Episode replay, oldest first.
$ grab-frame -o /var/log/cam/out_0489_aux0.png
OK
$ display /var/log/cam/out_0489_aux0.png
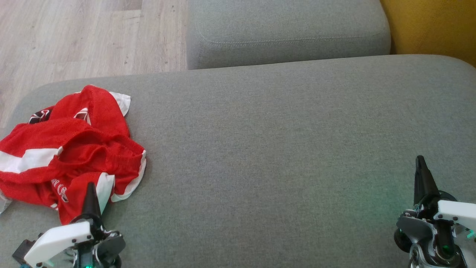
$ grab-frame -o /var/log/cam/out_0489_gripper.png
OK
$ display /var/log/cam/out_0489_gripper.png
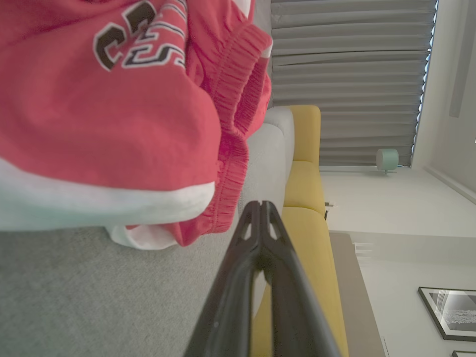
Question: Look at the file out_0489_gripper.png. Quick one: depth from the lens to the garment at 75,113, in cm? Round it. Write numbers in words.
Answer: nine centimetres

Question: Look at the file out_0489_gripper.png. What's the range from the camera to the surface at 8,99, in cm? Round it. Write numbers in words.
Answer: eight centimetres

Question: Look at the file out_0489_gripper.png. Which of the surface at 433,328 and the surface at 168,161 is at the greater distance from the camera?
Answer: the surface at 433,328

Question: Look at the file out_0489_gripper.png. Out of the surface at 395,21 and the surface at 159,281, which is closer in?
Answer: the surface at 159,281

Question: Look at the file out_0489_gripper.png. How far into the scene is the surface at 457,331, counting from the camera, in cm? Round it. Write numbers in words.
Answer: one hundred twenty-three centimetres

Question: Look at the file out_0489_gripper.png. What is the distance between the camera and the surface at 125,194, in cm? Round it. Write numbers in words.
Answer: nine centimetres

